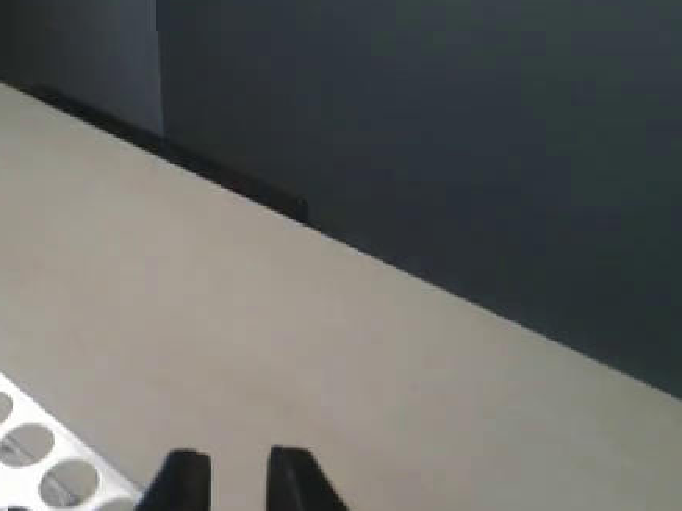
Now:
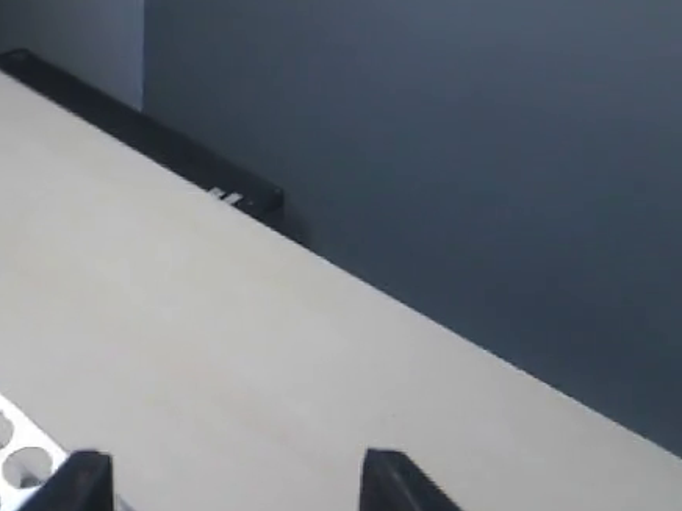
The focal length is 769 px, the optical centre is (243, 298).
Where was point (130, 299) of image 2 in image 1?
[128, 281]
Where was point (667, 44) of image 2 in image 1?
out of view
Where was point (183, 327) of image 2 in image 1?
[183, 305]
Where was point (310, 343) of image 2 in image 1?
[317, 316]
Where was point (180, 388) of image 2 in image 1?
[177, 362]
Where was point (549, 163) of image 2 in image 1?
[574, 142]
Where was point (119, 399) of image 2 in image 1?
[112, 374]
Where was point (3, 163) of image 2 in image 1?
[7, 164]
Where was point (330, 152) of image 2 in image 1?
[348, 157]
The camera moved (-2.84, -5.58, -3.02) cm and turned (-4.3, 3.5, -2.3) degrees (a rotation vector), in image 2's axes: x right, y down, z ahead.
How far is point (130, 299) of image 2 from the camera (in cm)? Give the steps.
In image 1: (128, 281)
Lens distortion: small
With the camera's turn undone = (128, 281) rotated by (4.3, -3.5, 2.3) degrees = (81, 217)
Parallax in y = 217 - 299 = -82 px
Pixels from centre = 217 - 298 = -81 px
Depth = (focal length * move down - pixels from centre * move ahead) / parallax = (769 * (-5.58) - (-81) * (-3.02)) / (-82) = (-4291.02 - 244.62) / (-82) = -4535.64 / (-82) = 55.3 cm
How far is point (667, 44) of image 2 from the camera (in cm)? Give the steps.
In image 1: out of view, so can't triangulate
Estimated depth ≈ 63.8 cm
